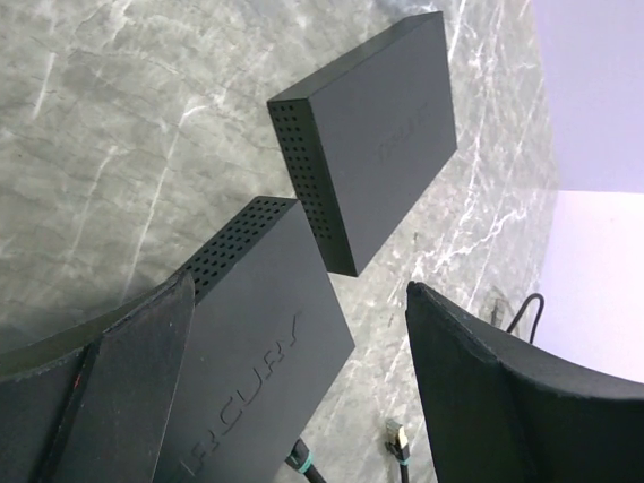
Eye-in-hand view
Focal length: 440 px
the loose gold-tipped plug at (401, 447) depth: 35.9 cm.
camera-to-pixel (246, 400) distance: 17.1 cm.
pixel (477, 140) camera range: 45.0 cm.
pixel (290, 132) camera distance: 20.4 cm.
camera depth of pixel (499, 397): 7.5 cm.
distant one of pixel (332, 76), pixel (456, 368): Pixel (332, 76).
